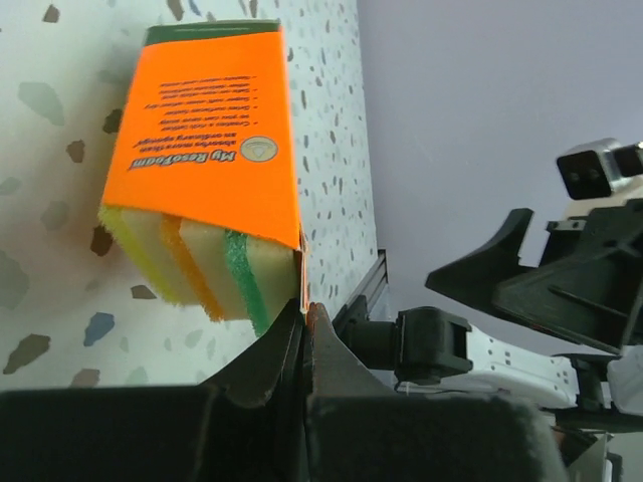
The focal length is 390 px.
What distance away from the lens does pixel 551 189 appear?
2.186ft

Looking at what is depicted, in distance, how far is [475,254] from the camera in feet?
1.081

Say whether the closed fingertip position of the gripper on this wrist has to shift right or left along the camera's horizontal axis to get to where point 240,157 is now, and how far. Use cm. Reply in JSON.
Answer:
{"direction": "left", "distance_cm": 2.2}

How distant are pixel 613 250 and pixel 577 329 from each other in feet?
0.175

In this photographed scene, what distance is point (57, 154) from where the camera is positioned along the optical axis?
0.167 m

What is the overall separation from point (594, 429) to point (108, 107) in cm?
64.9

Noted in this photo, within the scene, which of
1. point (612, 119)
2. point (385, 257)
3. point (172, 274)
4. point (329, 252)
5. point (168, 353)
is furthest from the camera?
point (385, 257)

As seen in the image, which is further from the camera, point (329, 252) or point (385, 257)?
point (385, 257)

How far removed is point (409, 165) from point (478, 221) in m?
0.164

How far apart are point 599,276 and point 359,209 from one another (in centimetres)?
42.3

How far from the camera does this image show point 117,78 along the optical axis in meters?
0.197

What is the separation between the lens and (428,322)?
0.460 metres

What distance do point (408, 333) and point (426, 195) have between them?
0.346 m

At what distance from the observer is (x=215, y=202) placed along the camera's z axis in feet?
0.419

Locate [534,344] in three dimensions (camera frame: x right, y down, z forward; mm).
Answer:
(394, 191, 739)

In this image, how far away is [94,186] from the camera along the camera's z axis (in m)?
0.184

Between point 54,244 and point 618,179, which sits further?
point 618,179

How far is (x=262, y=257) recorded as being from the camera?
5.00 inches

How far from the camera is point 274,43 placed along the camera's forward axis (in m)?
0.174

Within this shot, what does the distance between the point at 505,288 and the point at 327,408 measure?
0.226 meters

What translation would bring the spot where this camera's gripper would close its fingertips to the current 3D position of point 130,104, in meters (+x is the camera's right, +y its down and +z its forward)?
(-0.069, -0.078, 0.002)

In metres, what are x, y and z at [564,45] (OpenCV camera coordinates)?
(0.372, -0.313, 0.610)

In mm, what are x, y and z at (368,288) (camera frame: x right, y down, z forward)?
(68, 75, 664)

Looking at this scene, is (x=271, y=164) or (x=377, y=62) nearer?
(x=271, y=164)

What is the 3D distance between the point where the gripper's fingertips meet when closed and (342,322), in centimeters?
37.3

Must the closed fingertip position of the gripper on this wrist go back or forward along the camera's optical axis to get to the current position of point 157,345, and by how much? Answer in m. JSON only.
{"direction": "forward", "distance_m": 0.071}

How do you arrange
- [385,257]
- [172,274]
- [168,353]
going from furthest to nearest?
[385,257]
[168,353]
[172,274]
